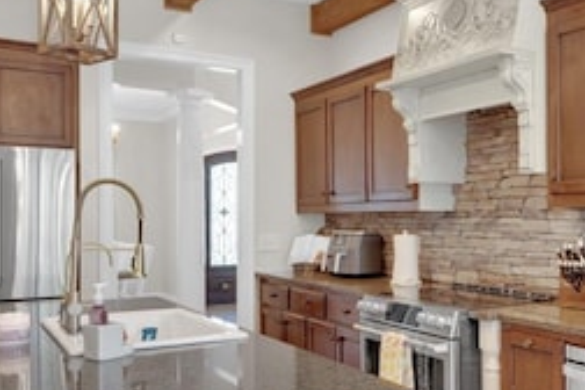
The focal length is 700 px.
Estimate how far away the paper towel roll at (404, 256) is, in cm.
413.3
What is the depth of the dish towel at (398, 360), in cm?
337.5
